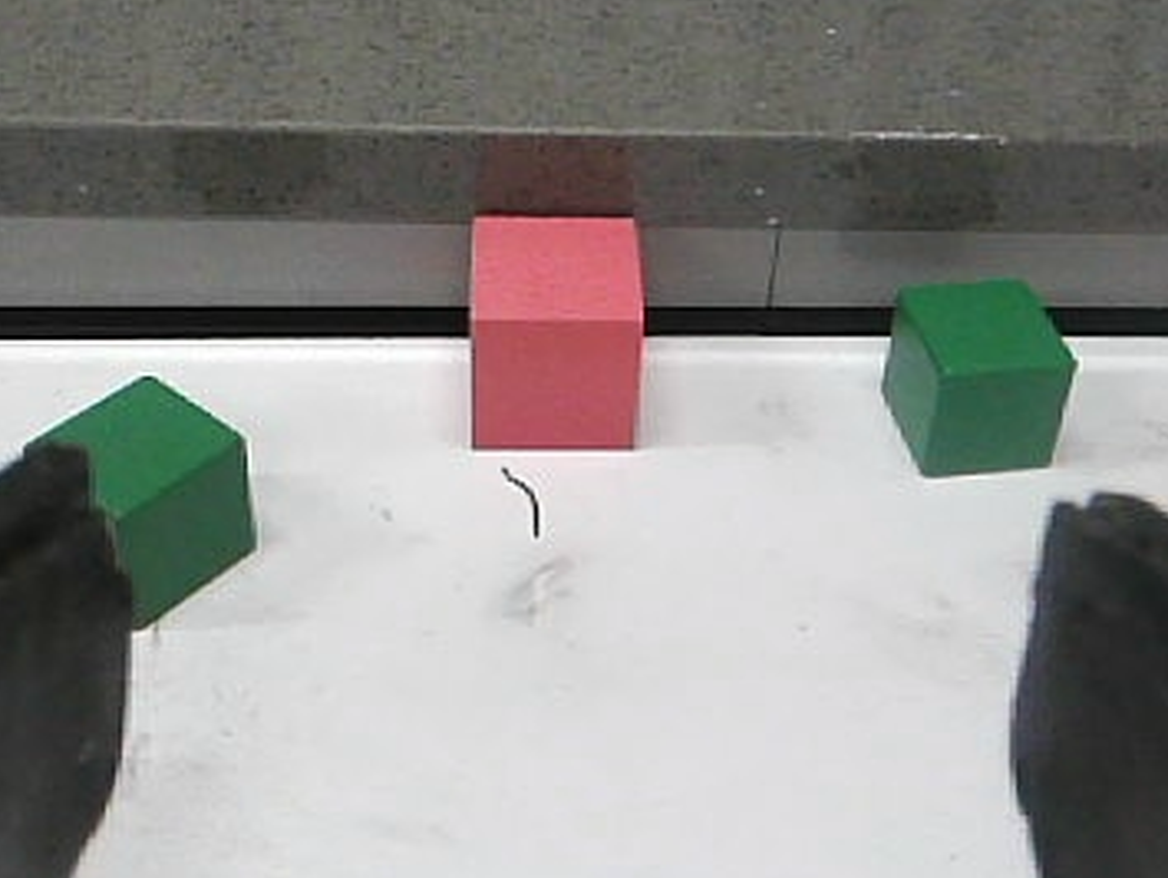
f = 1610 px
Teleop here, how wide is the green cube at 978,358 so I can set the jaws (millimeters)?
67 millimeters, roughly.

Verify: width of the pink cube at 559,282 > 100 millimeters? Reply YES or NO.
NO

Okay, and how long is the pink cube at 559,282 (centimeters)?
8.1 centimeters end to end.

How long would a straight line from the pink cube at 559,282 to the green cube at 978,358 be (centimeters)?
Around 14.6 centimeters, point to point.

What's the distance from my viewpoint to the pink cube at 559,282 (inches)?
Its depth is about 22.0 inches.

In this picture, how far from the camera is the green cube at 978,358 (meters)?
0.553 meters.

